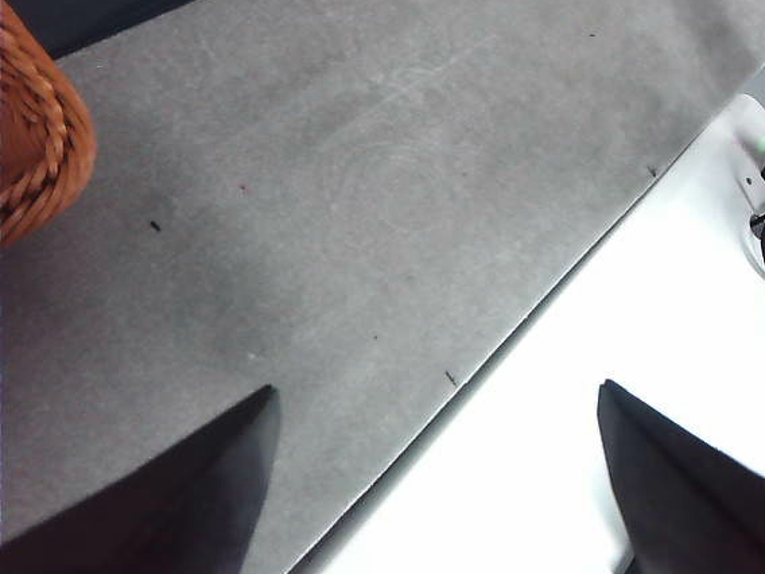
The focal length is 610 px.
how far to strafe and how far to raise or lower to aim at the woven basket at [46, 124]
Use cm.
left by 13.4 cm, up by 3.9 cm
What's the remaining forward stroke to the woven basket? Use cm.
~10.4 cm
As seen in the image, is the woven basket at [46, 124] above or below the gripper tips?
above
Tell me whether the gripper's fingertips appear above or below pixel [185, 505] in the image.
above
